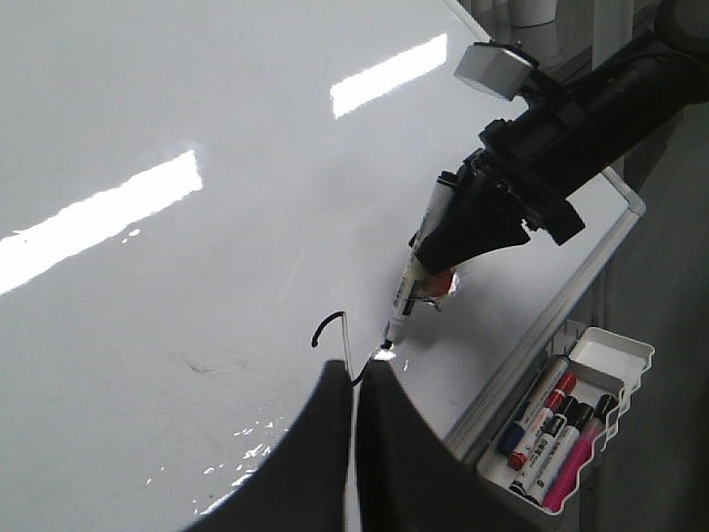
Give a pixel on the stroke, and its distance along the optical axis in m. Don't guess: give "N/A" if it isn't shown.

[321, 329], 0.38 m

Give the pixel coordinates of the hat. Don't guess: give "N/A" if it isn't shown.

N/A

